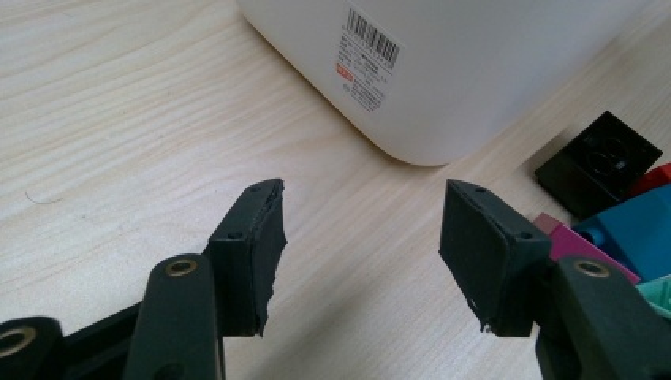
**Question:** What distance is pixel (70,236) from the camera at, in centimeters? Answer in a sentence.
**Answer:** The camera is separated from pixel (70,236) by 13 centimeters.

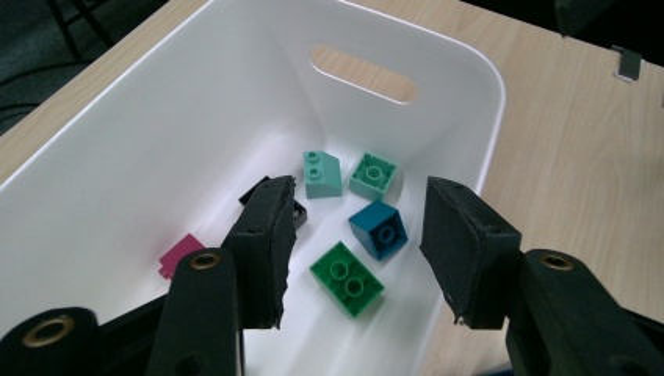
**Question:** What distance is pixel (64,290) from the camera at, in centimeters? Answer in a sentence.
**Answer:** The camera is separated from pixel (64,290) by 19 centimeters.

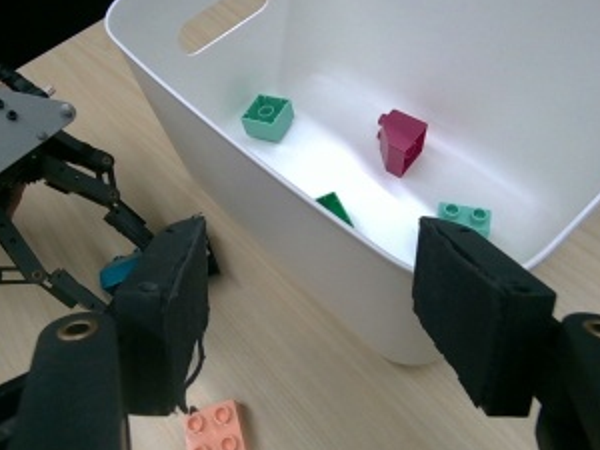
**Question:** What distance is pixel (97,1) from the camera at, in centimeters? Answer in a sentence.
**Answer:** The camera is separated from pixel (97,1) by 68 centimeters.

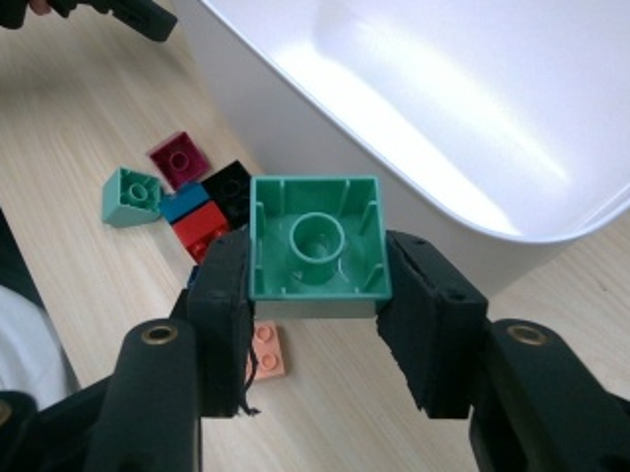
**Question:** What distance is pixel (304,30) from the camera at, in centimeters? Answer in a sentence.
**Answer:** The camera is separated from pixel (304,30) by 35 centimeters.

